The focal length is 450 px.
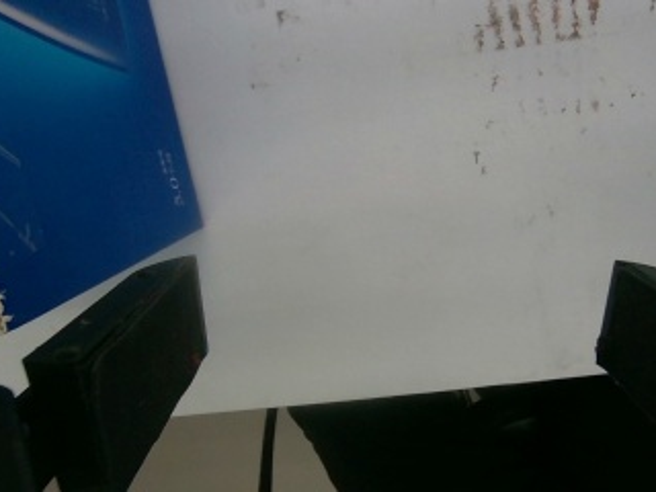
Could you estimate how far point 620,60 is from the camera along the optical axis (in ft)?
0.826

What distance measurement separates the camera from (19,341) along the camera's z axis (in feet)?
1.095

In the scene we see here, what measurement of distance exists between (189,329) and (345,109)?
210 millimetres

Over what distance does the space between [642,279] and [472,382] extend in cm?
25.4

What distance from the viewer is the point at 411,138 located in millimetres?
274

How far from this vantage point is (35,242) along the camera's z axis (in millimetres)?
154

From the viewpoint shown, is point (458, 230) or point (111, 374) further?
point (458, 230)

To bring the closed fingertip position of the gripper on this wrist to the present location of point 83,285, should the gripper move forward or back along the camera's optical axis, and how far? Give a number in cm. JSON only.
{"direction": "forward", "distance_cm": 6.3}

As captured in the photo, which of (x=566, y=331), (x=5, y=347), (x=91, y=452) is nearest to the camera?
(x=91, y=452)

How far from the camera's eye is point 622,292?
85mm

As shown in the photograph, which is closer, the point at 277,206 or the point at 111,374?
the point at 111,374

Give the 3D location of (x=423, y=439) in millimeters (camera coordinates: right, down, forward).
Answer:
(86, 175, 396)

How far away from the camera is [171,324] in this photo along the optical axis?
85 mm

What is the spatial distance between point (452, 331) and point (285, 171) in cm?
15.6

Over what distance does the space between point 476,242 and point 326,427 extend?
0.745 ft

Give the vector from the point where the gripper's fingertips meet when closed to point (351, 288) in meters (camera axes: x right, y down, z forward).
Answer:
(0.000, 0.021, 0.190)

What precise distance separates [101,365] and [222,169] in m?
0.237

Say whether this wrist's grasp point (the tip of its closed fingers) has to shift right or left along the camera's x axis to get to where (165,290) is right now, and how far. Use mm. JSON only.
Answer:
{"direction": "left", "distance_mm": 46}

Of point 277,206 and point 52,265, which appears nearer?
point 52,265

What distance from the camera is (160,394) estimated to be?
82 millimetres

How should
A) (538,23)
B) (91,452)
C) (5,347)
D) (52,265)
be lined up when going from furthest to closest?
(5,347) > (538,23) > (52,265) > (91,452)

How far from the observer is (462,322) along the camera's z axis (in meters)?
0.302

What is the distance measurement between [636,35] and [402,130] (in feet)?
0.478

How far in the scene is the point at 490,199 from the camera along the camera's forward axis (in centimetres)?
27.9

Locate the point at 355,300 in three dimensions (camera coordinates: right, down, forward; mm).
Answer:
(19, 37, 304)

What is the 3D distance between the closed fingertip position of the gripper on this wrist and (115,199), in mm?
145

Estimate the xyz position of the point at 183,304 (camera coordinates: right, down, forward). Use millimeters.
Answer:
(-28, 12, 90)
